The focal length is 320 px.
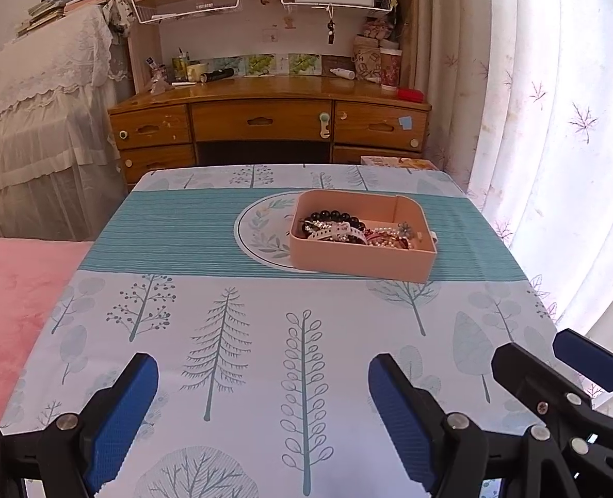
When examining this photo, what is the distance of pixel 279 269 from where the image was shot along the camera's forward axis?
1.281 feet

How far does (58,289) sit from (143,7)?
1.221 metres

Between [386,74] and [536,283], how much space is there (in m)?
0.947

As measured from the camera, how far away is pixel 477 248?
1.453ft

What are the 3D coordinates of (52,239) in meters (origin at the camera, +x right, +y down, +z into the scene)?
(-1.212, -0.067, 1.170)

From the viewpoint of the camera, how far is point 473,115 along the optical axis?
79.4 centimetres

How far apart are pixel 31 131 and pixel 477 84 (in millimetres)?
1622

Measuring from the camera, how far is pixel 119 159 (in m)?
1.136

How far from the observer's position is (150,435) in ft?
0.704

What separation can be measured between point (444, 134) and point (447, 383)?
38.28 inches

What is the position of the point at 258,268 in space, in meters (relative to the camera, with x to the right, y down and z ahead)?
(-0.060, 0.024, 0.391)

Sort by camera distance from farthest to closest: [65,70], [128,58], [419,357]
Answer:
1. [128,58]
2. [65,70]
3. [419,357]

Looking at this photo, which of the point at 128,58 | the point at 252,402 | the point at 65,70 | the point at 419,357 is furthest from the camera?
the point at 128,58

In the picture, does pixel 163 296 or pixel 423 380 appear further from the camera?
pixel 163 296

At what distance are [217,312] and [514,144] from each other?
68.5 centimetres

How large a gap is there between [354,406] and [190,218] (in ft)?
1.213

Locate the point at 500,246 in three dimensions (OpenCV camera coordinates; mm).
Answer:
(320, -8, 451)

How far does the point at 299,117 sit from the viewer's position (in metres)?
1.011

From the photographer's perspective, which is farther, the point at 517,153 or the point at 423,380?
the point at 517,153

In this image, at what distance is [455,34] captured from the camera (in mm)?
788

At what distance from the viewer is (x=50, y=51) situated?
32.58 inches

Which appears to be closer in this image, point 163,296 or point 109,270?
point 163,296

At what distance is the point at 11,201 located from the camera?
101.6 centimetres
